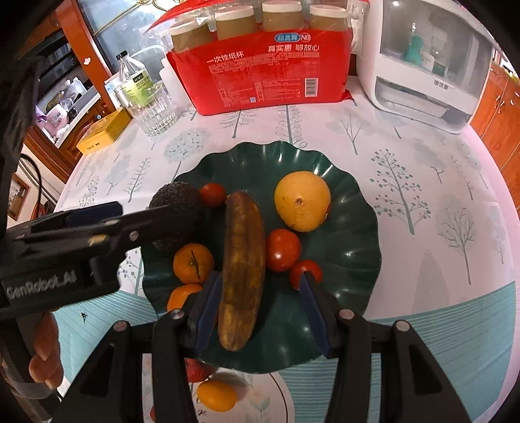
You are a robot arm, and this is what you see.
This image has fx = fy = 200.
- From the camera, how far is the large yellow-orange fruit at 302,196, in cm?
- 16.0 cm.
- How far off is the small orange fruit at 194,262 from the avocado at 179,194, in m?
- 0.063 m.
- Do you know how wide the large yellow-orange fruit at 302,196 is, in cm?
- 5.0 cm.
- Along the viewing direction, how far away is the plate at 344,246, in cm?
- 17.4 cm.
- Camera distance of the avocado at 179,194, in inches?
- 6.8 in.
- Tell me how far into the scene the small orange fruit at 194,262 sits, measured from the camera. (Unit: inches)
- 6.5 in.
